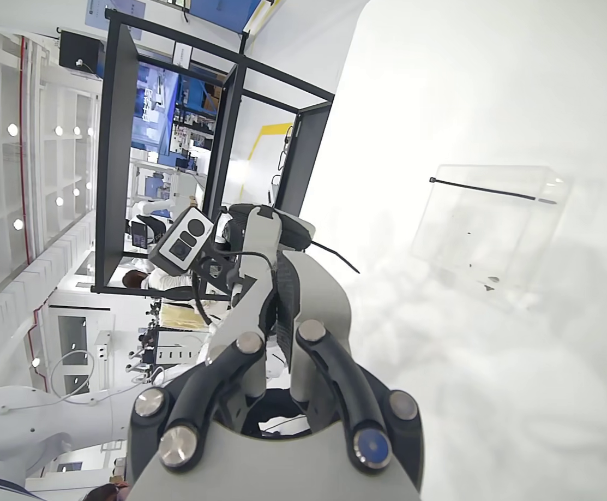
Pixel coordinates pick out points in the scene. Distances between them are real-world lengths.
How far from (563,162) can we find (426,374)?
0.754ft

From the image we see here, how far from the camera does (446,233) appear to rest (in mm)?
285

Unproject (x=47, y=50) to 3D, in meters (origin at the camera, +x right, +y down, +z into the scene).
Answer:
(-3.353, -2.630, 2.905)

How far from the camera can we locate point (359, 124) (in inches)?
17.53

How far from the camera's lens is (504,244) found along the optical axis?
0.234 m

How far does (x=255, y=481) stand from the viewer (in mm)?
51

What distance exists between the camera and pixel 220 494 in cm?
4.8

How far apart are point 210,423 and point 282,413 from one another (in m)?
1.257

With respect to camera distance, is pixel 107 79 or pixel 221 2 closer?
pixel 107 79

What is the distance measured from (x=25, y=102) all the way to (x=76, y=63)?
1.812 m

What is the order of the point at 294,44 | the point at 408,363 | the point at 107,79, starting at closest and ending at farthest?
1. the point at 408,363
2. the point at 107,79
3. the point at 294,44

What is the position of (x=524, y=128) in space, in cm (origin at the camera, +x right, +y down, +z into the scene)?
(19.4, -10.6, 22.6)

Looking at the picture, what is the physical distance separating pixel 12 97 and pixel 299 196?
4.338 m

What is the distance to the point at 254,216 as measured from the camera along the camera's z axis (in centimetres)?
16.2

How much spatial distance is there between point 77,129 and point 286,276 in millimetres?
5623

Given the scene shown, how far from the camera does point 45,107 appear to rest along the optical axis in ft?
10.845

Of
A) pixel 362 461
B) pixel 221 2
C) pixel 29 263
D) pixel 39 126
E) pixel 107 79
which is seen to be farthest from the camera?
pixel 29 263

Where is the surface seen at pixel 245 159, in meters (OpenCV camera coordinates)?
(-0.721, -1.123, 3.191)

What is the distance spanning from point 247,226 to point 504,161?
0.240 m

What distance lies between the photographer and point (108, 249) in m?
0.749

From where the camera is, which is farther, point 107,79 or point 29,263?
point 29,263

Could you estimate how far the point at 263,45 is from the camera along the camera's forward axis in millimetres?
3151

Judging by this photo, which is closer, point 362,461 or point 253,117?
point 362,461
